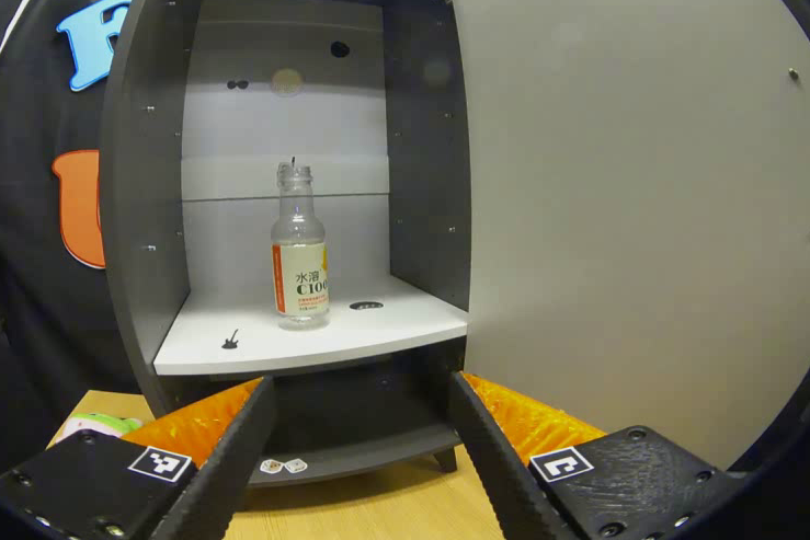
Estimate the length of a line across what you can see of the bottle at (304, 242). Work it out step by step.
Physical size: about 5.7 cm
Endpoints: (272, 244), (325, 241)
Apparent size = sqrt((325 - 272)^2 + (244 - 241)^2) = 53 px
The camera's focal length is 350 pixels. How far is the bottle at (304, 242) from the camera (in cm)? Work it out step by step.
Depth = focal length * physical size / apparent size = 350 * 5.7 / 53 = 37.6 cm
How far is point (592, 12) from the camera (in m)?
0.19
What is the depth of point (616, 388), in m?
0.20
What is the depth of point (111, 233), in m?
0.23
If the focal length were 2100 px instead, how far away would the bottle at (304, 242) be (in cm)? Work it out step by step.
Depth = focal length * physical size / apparent size = 2100 * 5.7 / 53 = 225.8 cm
